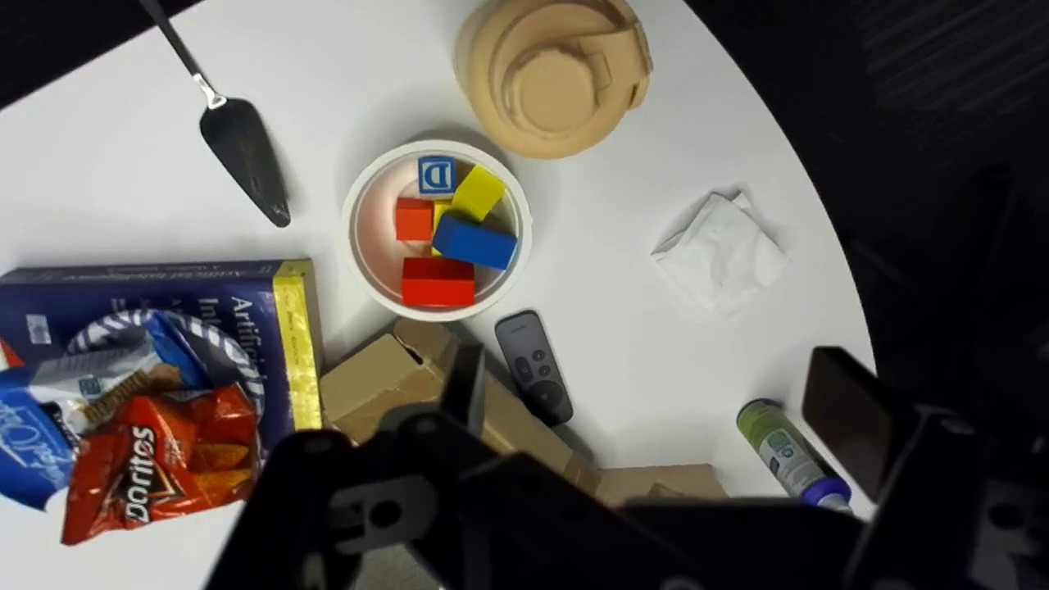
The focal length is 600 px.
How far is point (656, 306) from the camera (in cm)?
62.3
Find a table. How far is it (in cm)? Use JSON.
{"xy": [640, 376], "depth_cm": 65.8}
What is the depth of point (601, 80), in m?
0.283
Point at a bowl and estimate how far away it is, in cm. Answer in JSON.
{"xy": [376, 247], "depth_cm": 52.1}
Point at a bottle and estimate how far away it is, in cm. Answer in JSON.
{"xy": [557, 89], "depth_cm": 26.9}
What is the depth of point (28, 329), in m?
0.507
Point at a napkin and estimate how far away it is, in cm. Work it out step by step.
Location: (721, 256)
Edge pixels: (683, 293), (760, 216)
Apparent span = √((760 - 683)² + (293 - 216)²) = 109 px
True span ≈ 11.0 cm
Depth = focal length · true span / apparent span = 600 · 11.0 / 109 = 60.6 cm
